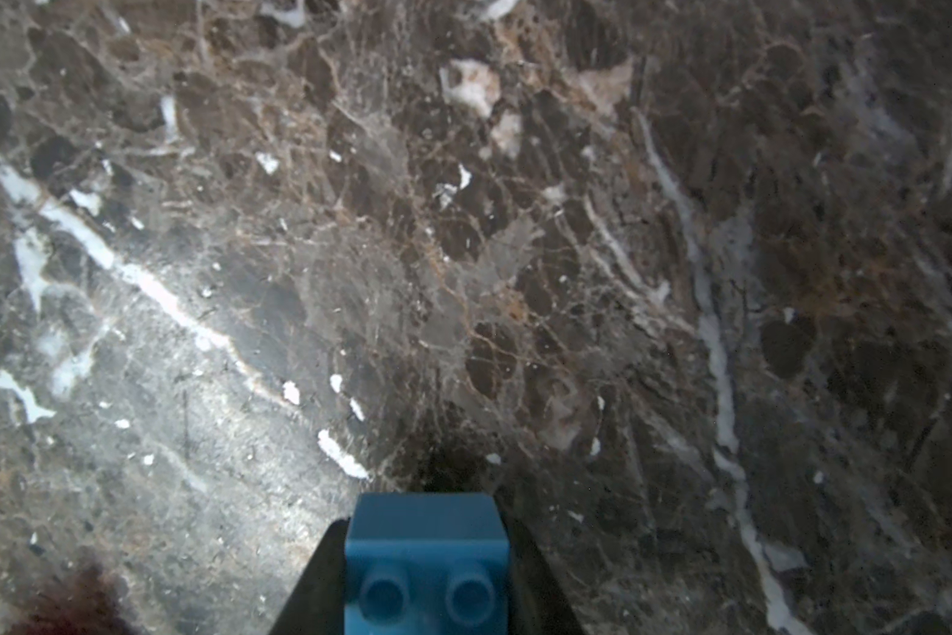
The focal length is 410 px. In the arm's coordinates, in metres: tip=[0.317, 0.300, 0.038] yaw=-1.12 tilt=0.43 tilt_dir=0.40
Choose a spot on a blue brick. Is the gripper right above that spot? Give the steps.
Blue brick: pixel (426, 563)
Going straight down, the gripper lands at: (422, 541)
Gap right in the picture ≈ 0.000 m
Gap up in the picture ≈ 0.005 m (measured parallel to the ground, though from here the point appears below the landing spot)
Picture right, in the arm's axes = (cos(yaw), sin(yaw)) = (cos(-1.12), sin(-1.12)) = (0.436, -0.900)
Picture up, in the arm's axes = (-sin(yaw), cos(yaw)) = (0.900, 0.436)
Move = gap right × picture right + gap up × picture up = 0.000 × (0.436, -0.900) + 0.005 × (0.900, 0.436) = (0.005, 0.002) m
Goal = tip + move = (0.317, 0.300) + (0.005, 0.002) = (0.322, 0.302) m
Distance to move = √(0.005² + 0.002²) = 0.005 m
Lined up (within 0.02 m)? 0.005 < 0.02, so yes
